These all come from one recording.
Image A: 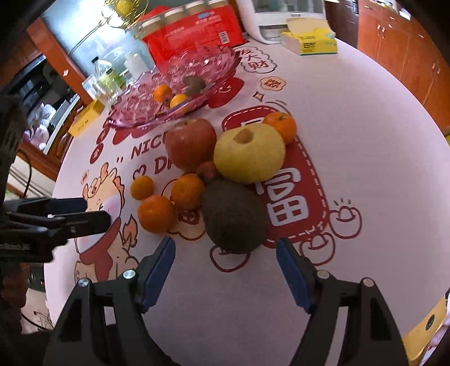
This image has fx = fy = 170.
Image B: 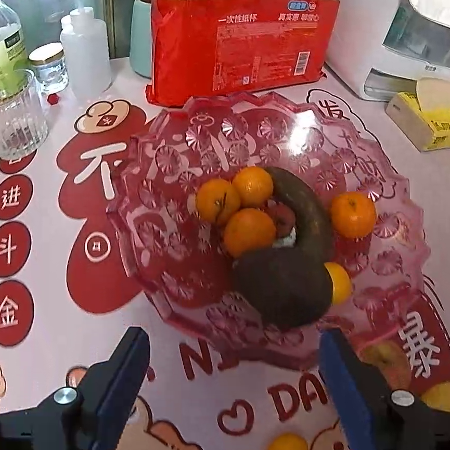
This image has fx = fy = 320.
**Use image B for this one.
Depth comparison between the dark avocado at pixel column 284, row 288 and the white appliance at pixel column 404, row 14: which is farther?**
white appliance

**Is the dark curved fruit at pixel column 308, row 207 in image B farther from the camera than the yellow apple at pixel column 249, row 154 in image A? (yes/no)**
Yes

